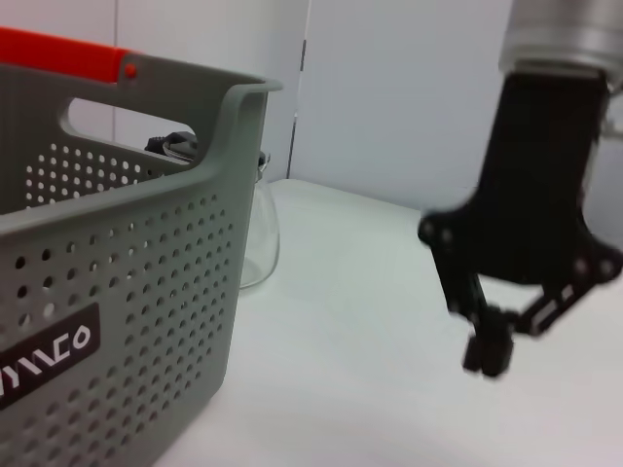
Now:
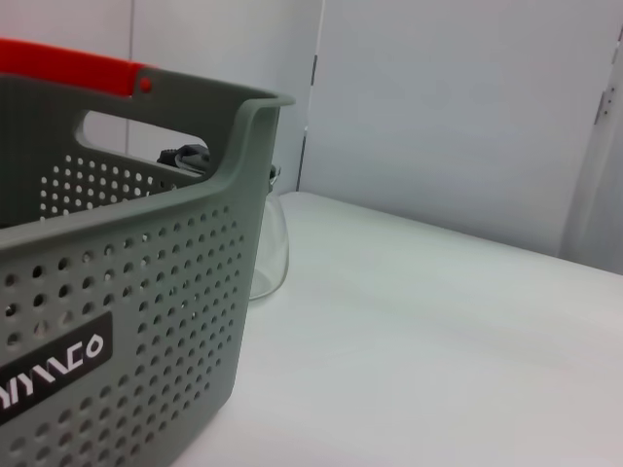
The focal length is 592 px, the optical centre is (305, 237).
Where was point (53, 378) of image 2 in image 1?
[39, 371]
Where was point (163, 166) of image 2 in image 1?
[150, 154]
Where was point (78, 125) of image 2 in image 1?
[63, 113]
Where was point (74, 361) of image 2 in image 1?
[61, 353]
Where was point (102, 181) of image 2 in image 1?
[88, 170]
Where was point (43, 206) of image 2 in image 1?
[29, 196]
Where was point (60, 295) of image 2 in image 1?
[45, 286]
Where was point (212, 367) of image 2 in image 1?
[203, 356]
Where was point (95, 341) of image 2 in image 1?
[82, 333]
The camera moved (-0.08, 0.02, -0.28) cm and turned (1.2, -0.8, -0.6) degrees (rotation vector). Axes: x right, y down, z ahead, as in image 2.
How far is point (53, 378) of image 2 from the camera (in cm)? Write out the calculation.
Same point in image 1: (39, 371)
Lens distortion: small
With the camera's turn undone = (39, 371) rotated by (-1.2, 0.8, 0.6) degrees = (46, 380)
Disparity in x = 46 - 53 = -7 px, too small to triangulate
Estimated depth ≈ 21.3 cm
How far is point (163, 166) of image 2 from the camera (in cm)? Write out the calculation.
Same point in image 1: (150, 154)
Lens distortion: small
With the camera's turn undone = (150, 154) rotated by (-1.2, 0.8, 0.6) degrees = (160, 165)
Disparity in x = 160 - 163 = -3 px, too small to triangulate
Estimated depth ≈ 40.0 cm
